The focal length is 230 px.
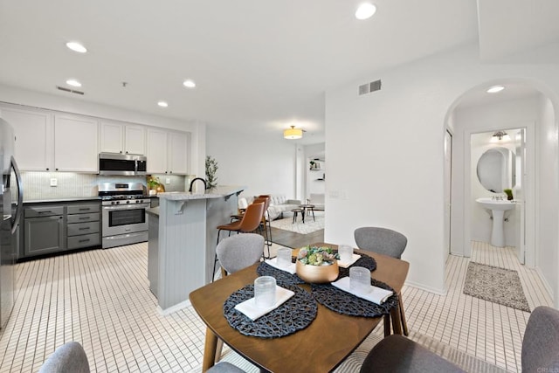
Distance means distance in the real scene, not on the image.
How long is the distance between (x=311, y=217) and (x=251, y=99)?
465cm

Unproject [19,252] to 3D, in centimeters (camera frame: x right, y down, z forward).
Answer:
(-389, 98, 339)

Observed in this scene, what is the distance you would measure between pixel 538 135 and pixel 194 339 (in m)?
5.00

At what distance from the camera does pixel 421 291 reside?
104 inches

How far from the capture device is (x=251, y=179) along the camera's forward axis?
741 cm

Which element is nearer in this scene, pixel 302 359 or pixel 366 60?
pixel 302 359

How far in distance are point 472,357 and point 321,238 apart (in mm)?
3292

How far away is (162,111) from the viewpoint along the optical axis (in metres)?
4.66

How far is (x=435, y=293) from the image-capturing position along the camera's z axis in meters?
2.57

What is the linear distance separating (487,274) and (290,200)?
19.0 ft

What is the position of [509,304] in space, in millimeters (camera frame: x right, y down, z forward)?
(2381, 1220, 2342)

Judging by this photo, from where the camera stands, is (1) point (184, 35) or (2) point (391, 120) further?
(2) point (391, 120)

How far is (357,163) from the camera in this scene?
10.2 ft

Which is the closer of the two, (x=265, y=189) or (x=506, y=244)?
(x=506, y=244)

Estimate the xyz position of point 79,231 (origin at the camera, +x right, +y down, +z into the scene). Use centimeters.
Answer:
(-347, 79, 393)

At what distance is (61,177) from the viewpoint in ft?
13.6

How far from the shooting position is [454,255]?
12.6 ft

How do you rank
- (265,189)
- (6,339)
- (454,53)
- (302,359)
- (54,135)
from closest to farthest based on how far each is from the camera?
1. (302,359)
2. (6,339)
3. (454,53)
4. (54,135)
5. (265,189)

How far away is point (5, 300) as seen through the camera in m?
2.01

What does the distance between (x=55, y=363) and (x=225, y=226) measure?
2.21 metres

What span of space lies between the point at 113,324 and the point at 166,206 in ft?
3.74

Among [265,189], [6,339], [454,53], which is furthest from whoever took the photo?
[265,189]

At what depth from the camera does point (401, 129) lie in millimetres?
2748
